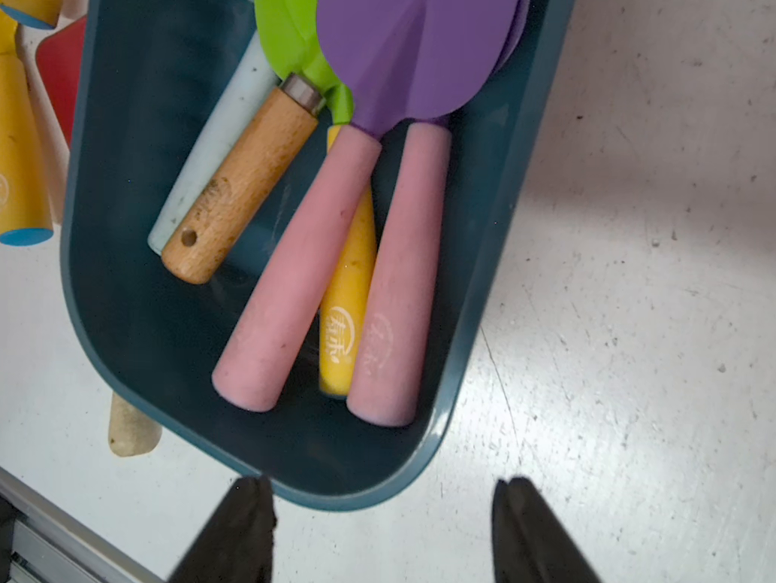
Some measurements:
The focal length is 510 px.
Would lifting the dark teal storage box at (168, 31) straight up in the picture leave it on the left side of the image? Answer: yes
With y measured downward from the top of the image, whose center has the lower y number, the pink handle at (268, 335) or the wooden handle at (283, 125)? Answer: the wooden handle
